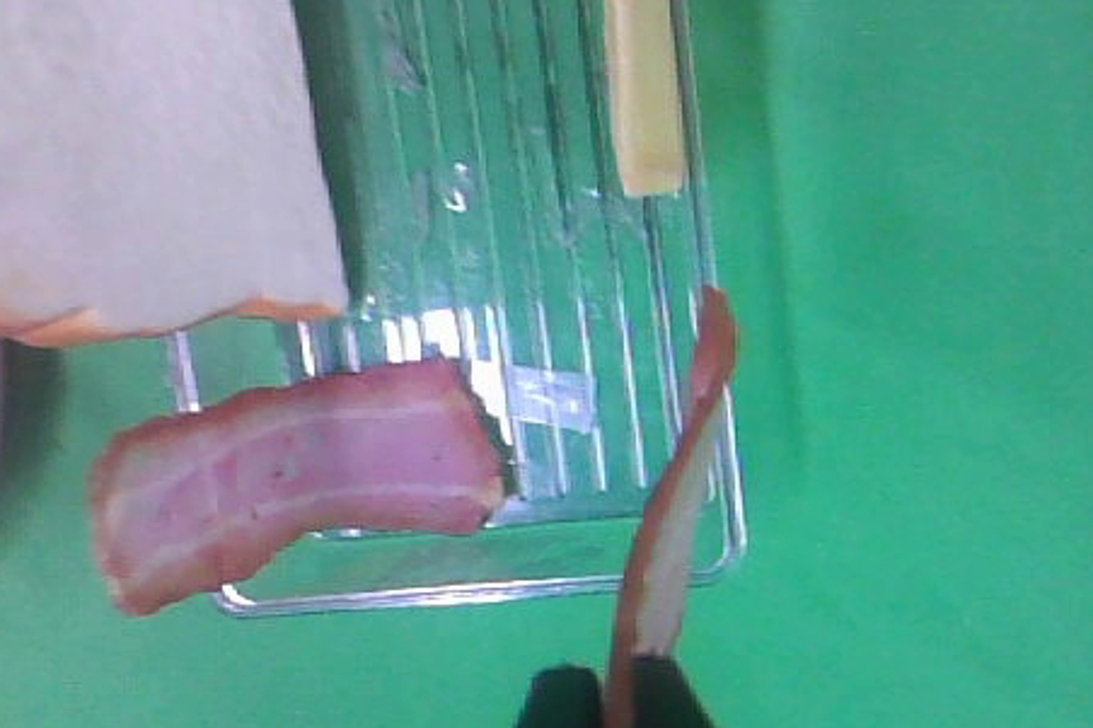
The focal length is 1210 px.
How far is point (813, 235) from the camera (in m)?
0.315
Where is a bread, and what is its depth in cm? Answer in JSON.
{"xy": [66, 136], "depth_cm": 23.9}
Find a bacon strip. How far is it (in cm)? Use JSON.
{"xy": [201, 494], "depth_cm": 29.2}
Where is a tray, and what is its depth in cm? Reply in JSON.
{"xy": [501, 252], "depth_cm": 32.6}
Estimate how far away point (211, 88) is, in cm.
27.9
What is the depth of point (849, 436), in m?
0.323
